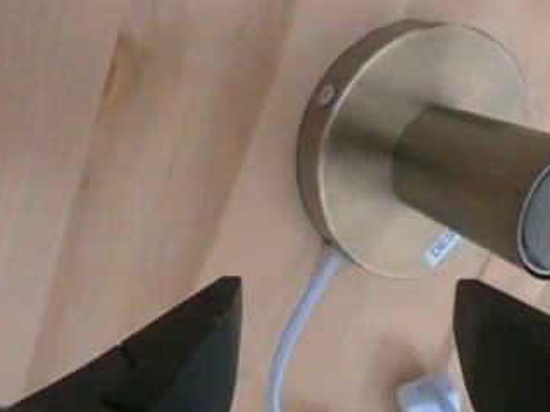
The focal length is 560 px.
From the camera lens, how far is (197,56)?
7.00 inches

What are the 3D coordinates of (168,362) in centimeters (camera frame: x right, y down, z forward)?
(-1.3, 1.9, 7.0)

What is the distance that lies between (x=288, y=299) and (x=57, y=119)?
107 millimetres

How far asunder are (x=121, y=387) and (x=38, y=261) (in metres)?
0.129

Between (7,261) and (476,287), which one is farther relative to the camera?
(7,261)

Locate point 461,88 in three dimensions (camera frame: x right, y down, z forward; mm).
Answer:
(68, -43, 201)

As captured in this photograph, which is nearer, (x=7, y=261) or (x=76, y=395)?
(x=76, y=395)

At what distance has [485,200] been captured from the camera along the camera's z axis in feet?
0.510

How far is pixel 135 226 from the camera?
0.617ft

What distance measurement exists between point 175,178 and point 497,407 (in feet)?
0.425

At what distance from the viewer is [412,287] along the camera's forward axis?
24.4 cm

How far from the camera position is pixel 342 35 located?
0.194m

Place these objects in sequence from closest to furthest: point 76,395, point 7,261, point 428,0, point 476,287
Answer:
1. point 76,395
2. point 476,287
3. point 7,261
4. point 428,0

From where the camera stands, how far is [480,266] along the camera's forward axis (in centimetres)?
25.7

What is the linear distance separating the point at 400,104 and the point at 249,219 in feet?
0.221

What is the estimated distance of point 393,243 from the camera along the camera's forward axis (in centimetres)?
21.2

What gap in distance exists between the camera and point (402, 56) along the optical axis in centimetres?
18.7

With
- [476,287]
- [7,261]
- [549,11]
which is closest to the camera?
[476,287]

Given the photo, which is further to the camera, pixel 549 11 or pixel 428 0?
pixel 549 11

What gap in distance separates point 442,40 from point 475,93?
0.087 ft

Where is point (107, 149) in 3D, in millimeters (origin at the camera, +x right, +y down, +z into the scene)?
(-52, -18, 177)

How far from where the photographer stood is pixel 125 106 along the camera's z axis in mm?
174
